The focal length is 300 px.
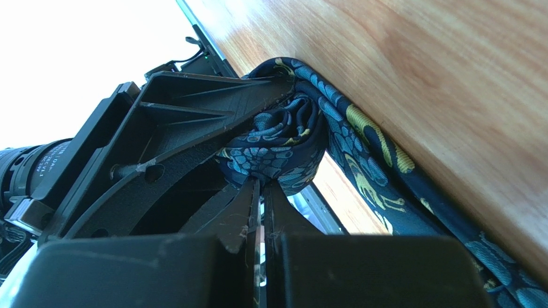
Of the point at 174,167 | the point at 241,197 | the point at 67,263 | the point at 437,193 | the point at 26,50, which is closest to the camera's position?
the point at 67,263

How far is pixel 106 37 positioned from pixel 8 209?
29.16 inches

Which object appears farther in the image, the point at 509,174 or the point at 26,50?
the point at 26,50

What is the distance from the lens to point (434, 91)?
7.1 cm

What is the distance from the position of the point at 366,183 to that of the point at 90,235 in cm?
11.0

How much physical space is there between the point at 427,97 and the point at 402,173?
0.032 meters

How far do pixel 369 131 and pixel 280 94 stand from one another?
0.052 meters

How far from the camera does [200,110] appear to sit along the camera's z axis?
0.150 metres

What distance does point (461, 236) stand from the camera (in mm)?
86

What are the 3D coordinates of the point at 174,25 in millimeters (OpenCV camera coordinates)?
(-267, -346, 792)

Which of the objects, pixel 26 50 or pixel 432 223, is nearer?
pixel 432 223

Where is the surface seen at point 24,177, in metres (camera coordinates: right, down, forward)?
(-0.136, 0.013, 0.159)

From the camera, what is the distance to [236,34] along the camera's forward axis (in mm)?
265

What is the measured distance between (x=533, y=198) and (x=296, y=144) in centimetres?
8.0

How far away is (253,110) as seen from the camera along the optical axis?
144mm

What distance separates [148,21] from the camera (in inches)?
30.45

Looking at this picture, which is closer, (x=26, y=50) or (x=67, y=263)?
(x=67, y=263)

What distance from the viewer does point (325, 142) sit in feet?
0.466

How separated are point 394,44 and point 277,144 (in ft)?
0.214

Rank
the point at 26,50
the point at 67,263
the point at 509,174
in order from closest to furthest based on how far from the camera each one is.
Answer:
the point at 67,263, the point at 509,174, the point at 26,50

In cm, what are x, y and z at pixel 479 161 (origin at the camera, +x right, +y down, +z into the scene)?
(4.7, 0.2, 7.0)

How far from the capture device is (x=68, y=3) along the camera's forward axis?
2.363 ft

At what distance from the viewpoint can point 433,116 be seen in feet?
0.250
